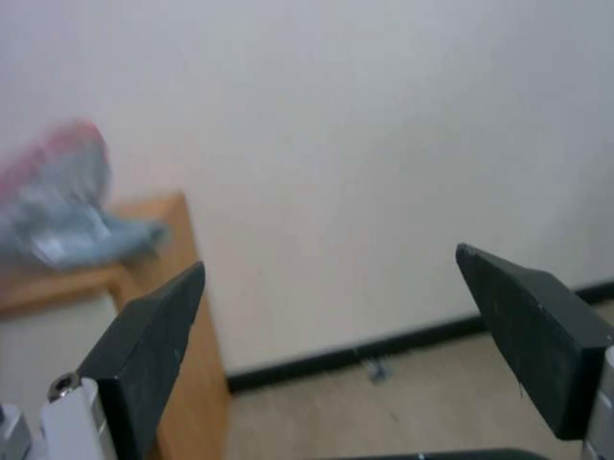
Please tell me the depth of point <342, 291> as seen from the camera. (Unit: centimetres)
80.9cm from the camera.

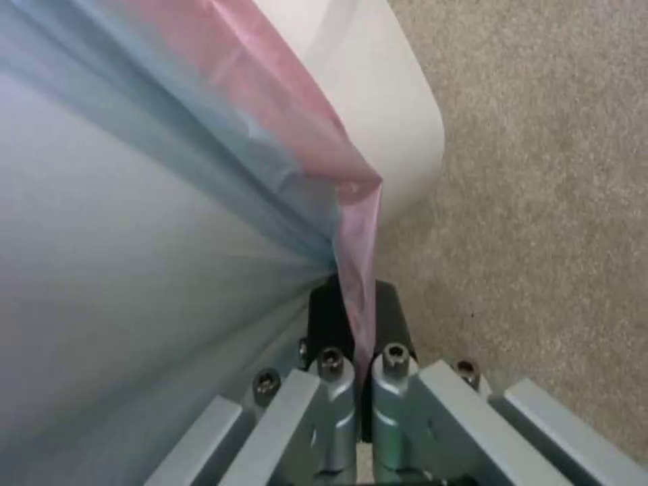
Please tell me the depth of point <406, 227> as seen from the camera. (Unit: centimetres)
41.1cm from the camera.

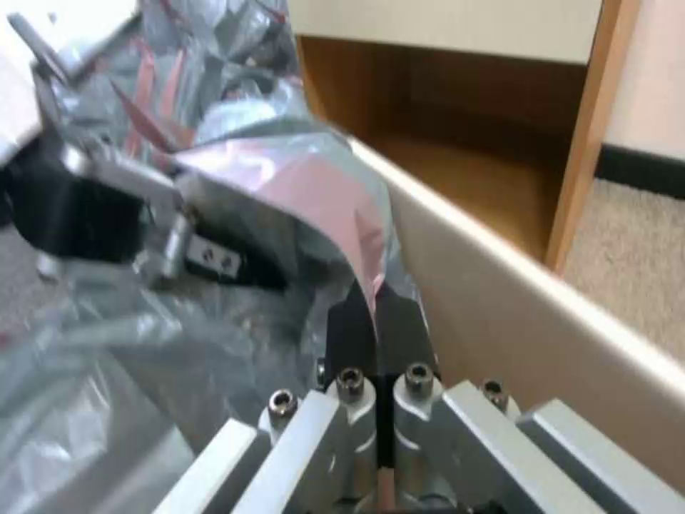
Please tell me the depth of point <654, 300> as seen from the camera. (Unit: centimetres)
51.0cm from the camera.

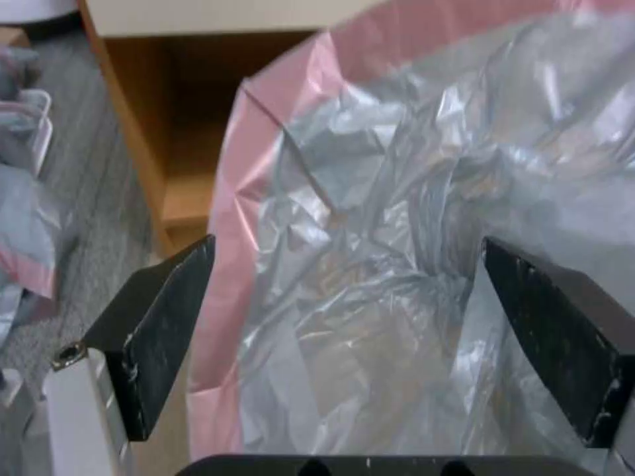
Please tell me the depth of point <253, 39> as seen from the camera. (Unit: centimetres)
64.7cm from the camera.

